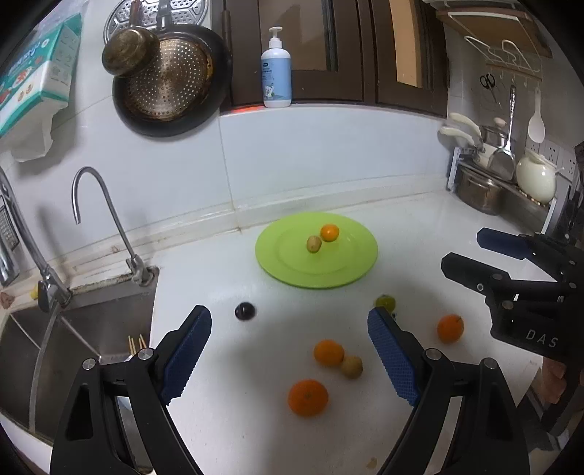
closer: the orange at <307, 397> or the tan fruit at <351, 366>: the orange
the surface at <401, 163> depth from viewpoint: 54.7 centimeters
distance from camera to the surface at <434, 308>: 28.4 centimeters
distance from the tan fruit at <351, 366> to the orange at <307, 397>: 6.1 centimeters
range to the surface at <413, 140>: 51.3 centimeters
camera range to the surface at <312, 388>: 18.8 centimeters
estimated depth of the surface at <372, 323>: 10.3 centimeters
